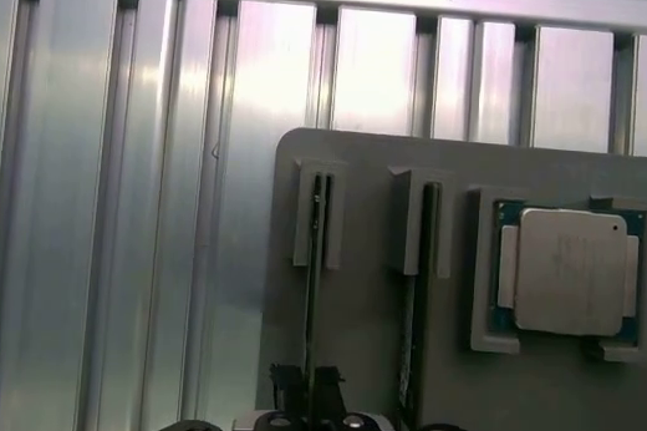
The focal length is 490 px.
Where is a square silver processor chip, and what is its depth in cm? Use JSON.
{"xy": [571, 252], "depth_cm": 16.8}
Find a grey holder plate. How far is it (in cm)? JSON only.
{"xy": [596, 417], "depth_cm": 17.8}
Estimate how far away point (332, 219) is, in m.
0.160
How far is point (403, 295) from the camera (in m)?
0.180
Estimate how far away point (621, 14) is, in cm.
19.4
